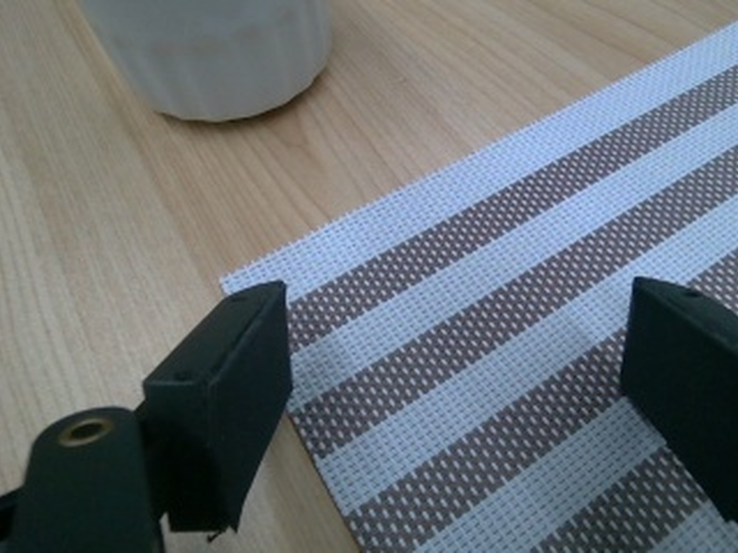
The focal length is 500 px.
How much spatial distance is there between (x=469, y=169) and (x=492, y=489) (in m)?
0.080

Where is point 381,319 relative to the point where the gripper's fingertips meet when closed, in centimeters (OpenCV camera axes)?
(-1.6, 0.3, 0.1)

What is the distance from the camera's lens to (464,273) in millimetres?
116

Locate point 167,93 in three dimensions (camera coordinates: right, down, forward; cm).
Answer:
(-5.3, -4.9, 13.9)

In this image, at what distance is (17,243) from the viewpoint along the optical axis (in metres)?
0.132

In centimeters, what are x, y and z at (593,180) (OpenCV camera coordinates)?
(5.9, -2.5, 12.7)

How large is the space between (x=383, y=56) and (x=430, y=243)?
7.3cm

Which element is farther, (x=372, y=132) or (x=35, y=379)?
(x=372, y=132)

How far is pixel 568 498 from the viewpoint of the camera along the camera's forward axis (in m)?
0.090

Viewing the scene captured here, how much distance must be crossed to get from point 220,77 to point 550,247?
0.311 ft

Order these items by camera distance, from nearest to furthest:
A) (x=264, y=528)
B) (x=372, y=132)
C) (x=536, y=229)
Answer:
(x=264, y=528), (x=536, y=229), (x=372, y=132)

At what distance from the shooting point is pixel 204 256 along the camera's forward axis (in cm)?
12.5

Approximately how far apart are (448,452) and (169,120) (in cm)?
12.1

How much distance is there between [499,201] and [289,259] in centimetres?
5.4

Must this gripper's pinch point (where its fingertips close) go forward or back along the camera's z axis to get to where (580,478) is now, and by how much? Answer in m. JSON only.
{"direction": "back", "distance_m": 0.019}

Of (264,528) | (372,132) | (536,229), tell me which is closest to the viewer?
(264,528)

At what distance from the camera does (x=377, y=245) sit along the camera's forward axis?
0.123 m

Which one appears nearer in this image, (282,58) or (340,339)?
(340,339)

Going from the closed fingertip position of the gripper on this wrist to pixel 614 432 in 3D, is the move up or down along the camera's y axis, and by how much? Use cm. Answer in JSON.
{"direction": "down", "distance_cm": 2.5}

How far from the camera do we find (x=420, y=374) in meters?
0.105

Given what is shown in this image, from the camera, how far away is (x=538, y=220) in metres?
0.122

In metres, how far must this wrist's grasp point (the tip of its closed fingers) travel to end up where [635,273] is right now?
0.044

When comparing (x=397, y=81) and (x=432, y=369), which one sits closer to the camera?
(x=432, y=369)

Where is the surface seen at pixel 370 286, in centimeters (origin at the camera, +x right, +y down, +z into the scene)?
(0.1, 0.2, 11.7)

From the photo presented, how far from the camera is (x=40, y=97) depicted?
0.161 m

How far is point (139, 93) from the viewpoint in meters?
0.146
